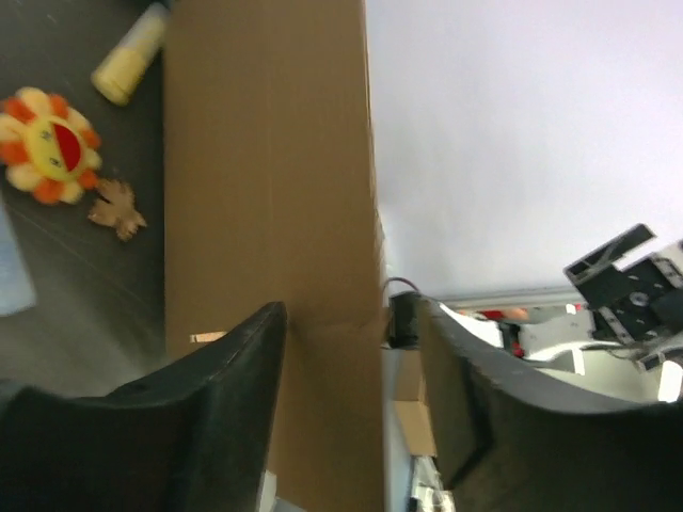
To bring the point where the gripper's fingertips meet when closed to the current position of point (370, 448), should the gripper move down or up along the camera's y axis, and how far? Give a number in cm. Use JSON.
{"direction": "down", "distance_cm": 4.0}

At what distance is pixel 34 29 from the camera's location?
268mm

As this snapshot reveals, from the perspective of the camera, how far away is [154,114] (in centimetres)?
35.7

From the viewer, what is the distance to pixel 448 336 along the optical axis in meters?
0.107

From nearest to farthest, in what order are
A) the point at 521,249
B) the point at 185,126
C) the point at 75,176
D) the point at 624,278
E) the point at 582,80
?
the point at 75,176
the point at 185,126
the point at 624,278
the point at 582,80
the point at 521,249

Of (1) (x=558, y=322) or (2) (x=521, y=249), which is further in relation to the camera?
(2) (x=521, y=249)

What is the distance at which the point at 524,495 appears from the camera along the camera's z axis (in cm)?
6.4

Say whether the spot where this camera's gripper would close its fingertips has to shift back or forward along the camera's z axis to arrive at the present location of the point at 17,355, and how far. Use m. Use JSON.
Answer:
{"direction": "forward", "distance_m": 0.088}

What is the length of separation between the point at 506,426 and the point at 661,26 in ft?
2.624

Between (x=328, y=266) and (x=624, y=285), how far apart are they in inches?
18.30

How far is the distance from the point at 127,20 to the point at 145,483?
392 mm

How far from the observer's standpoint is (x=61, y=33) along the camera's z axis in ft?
0.935

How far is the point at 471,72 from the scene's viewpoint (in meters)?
0.712

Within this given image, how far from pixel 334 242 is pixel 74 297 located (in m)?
0.220

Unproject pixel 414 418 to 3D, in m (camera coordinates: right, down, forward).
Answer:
(0.147, 0.352, 0.902)

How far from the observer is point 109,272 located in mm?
300

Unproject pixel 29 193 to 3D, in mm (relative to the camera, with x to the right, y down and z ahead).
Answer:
(-195, -39, 253)

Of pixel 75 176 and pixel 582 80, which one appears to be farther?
pixel 582 80

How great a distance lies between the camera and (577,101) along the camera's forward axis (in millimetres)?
702

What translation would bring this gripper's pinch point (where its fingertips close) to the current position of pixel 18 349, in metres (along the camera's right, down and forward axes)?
(-0.191, 0.035, 0.089)

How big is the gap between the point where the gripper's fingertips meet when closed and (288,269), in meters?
0.034

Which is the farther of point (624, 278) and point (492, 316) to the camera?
point (492, 316)

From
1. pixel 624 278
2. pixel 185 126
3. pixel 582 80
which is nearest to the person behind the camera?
pixel 185 126

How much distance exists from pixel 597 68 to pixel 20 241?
2.591ft

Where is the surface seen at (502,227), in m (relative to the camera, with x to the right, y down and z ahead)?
(0.331, -0.062, 0.887)

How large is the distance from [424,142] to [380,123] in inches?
3.64

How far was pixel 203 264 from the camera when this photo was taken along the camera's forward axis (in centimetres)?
26.1
